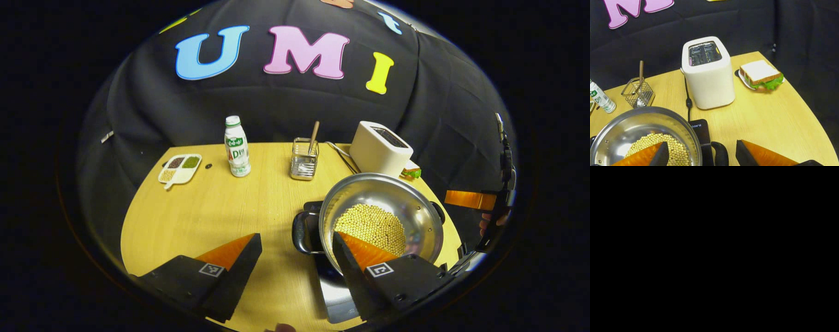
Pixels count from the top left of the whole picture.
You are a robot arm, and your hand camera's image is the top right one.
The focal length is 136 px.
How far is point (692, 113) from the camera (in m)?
0.419
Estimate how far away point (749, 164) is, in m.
0.096
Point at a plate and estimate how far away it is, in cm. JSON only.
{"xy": [743, 80], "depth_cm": 45.4}
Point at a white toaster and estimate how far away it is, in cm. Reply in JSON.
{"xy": [708, 71], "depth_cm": 31.6}
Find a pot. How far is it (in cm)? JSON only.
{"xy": [619, 130], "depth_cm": 28.9}
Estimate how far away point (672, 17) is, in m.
0.629
